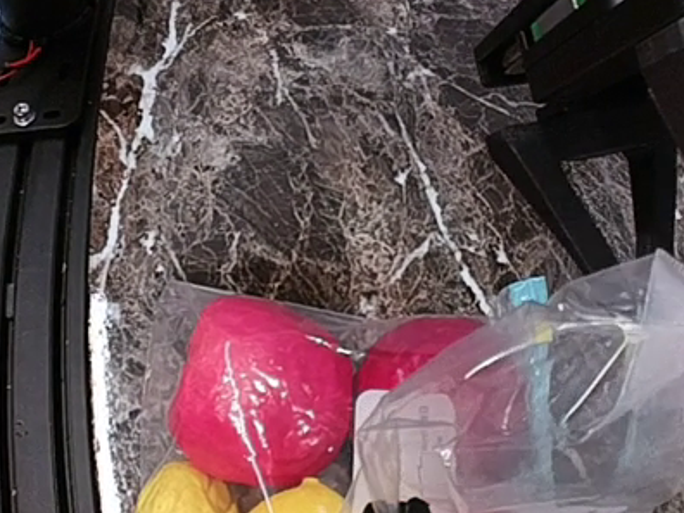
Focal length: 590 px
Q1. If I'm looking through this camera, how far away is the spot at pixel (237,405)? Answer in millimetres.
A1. 194 millimetres

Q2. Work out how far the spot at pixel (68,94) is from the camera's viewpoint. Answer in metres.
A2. 0.318 metres

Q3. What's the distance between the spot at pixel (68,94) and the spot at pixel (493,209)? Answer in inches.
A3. 10.2 inches

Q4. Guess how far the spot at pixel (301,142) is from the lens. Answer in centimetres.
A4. 33.4 centimetres

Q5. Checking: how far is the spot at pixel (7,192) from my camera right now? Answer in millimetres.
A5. 294 millimetres

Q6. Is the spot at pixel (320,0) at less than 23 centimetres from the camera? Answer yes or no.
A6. No

